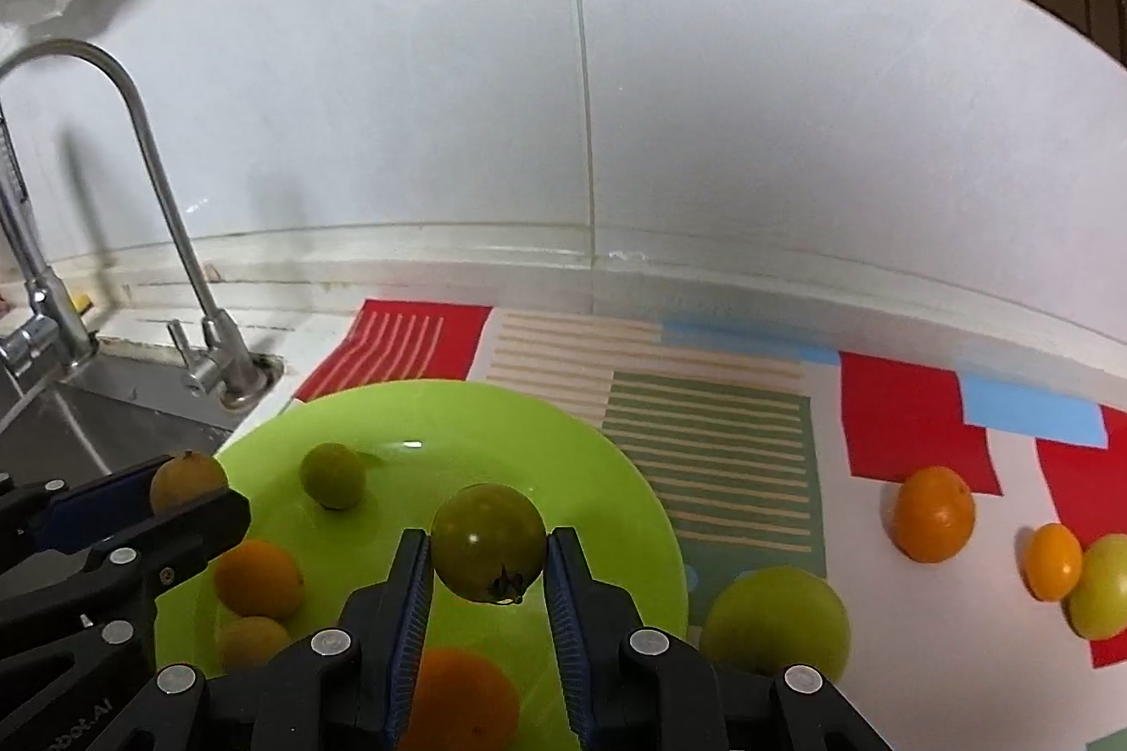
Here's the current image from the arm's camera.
Q: In the camera's view, which way would the green apple need to slide to line up with the green tomato at [489, 551]: right or left?
A: left
Q: Does the green apple lie within pixel columns width / 2 to width?
A: yes
Q: If the photo is revealed on screen with a downward wipe, which of the green apple or the small brown round fruit at [186, 479] shows up first?
A: the small brown round fruit
Q: Drawing a vertical line through the green tomato at [489, 551], how many of the small brown round fruit at [186, 479] and the green tomato at [489, 551] lie strictly to its left in the picture: one or none?
A: one
Q: In photo terms, if a rope tied to the small green fruit at [332, 475] is pulled rightwards, does the small green fruit at [332, 475] move away from the centre or toward the centre?
A: toward the centre
Q: Bucketing x into two bins where bin 0 is the left half, which does the small brown round fruit at [186, 479] fall in, column 1 or column 0?
A: column 0
